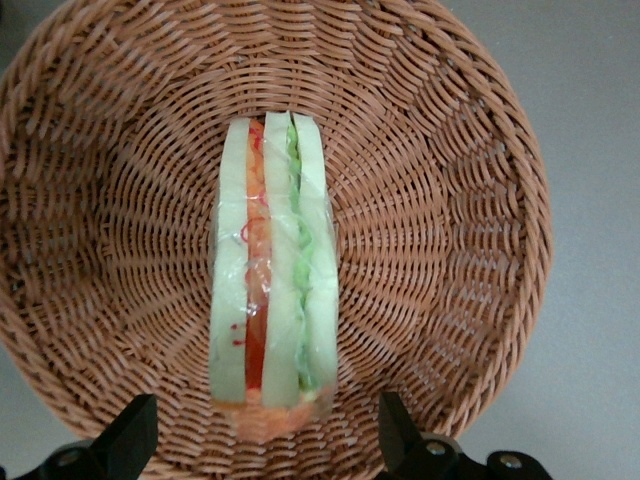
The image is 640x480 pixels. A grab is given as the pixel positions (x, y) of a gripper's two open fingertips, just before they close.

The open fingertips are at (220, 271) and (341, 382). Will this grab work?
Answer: No

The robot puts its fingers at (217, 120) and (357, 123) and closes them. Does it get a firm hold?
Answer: No

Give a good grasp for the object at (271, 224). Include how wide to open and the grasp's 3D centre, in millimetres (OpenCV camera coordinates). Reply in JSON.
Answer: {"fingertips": [[186, 289], [371, 289]], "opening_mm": 76, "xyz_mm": [-18, 18, 159]}

